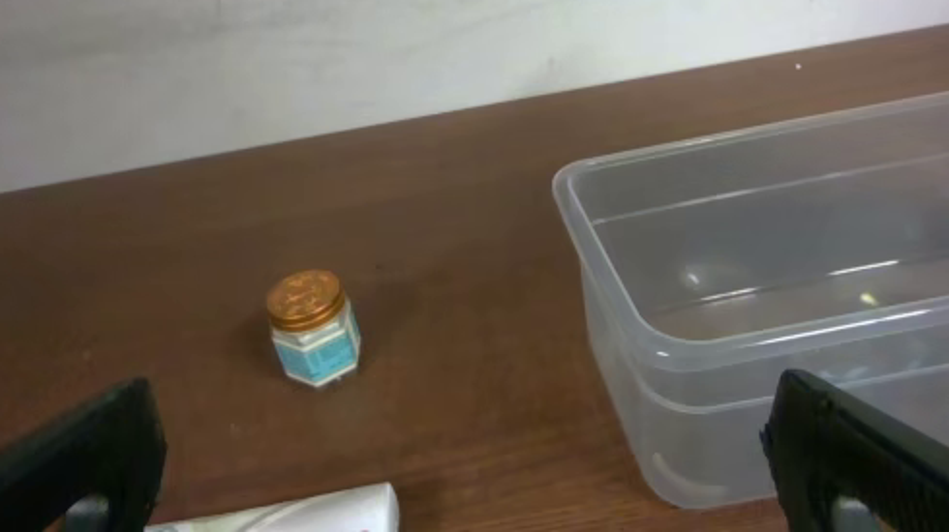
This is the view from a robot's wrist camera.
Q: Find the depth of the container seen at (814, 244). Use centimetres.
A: About 34cm.
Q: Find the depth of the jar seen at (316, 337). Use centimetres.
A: About 32cm.
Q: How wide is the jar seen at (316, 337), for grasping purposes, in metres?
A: About 0.04m.
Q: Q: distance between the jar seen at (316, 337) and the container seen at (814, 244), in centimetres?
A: About 27cm.
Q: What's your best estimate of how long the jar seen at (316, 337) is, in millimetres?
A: About 60mm.
